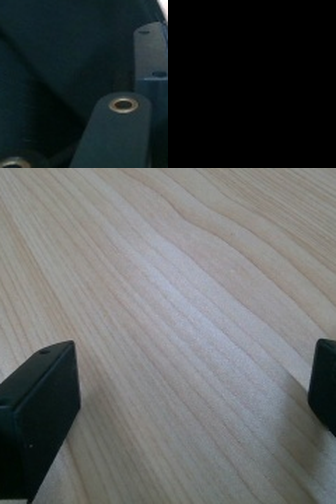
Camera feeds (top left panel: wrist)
depth of pixel (x=132, y=151) (centimeters) = 6.3
range delta pixel (x=50, y=57) minus pixel (x=132, y=131) (centimeters) = 6.0
pixel (x=165, y=91) z-depth (centimeters) = 8.3
depth of pixel (x=160, y=39) (centimeters) = 10.6
pixel (x=50, y=57) ↔ pixel (x=132, y=131) distance (centimeters) = 6.7
pixel (x=164, y=13) camera range (centimeters) = 13.7
pixel (x=135, y=123) depth (centimeters) = 7.0
line length pixel (x=165, y=91) to pixel (x=132, y=151) (centimeters) = 2.6
